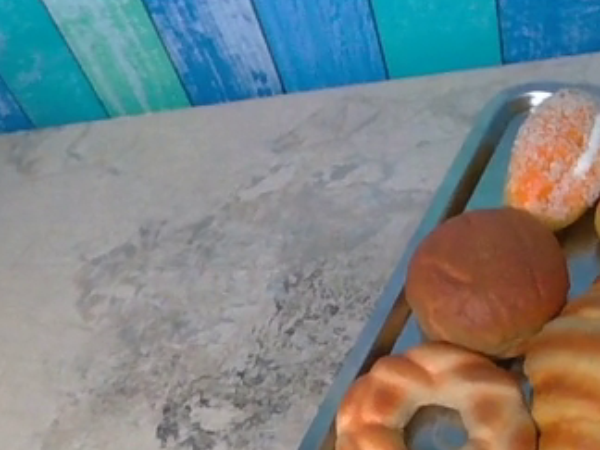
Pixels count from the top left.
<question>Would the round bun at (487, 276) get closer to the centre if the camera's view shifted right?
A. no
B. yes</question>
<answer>B.</answer>
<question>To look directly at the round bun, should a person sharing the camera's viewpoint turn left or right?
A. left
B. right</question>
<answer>B.</answer>
